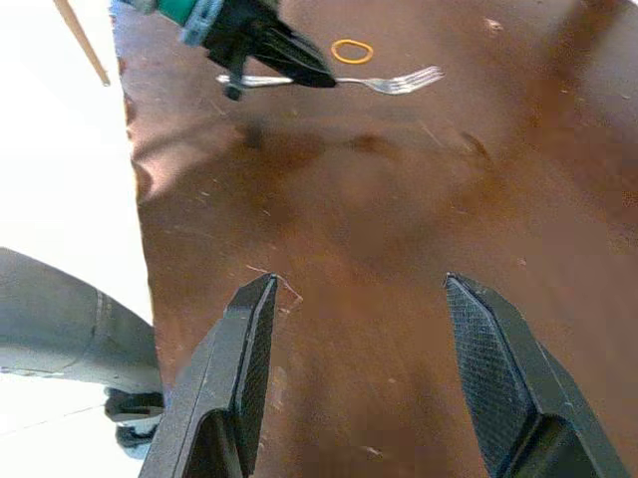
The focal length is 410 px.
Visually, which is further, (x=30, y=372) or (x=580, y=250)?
(x=30, y=372)

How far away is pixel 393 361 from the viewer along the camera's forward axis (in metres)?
0.196

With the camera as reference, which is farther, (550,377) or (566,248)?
(566,248)

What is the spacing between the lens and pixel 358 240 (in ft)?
0.776

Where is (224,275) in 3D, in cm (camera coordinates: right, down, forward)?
(-5.1, 2.2, 21.8)

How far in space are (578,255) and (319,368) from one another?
0.169m

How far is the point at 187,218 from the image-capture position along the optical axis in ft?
0.779

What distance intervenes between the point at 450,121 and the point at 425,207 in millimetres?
93

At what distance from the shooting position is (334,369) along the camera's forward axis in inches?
7.50

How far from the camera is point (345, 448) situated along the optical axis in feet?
0.563

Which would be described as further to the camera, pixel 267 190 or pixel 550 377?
pixel 267 190

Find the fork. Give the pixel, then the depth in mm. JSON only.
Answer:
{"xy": [393, 82], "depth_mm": 333}

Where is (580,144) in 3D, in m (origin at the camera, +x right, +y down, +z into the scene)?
(0.199, -0.068, 0.310)

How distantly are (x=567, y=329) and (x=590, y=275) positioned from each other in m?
0.042

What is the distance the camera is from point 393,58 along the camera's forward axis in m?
0.355

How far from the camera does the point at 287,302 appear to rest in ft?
0.688

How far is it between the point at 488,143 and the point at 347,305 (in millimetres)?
176

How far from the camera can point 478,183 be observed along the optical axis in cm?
27.5
